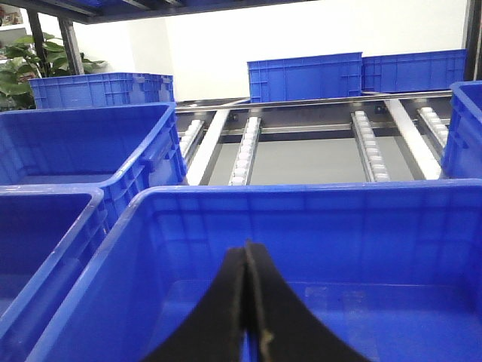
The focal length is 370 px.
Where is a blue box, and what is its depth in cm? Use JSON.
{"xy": [332, 75], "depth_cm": 134.1}
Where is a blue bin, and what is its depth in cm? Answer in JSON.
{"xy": [382, 259], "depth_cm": 47.6}
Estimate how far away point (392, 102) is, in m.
1.017
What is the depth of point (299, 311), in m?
0.078
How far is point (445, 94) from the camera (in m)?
1.000
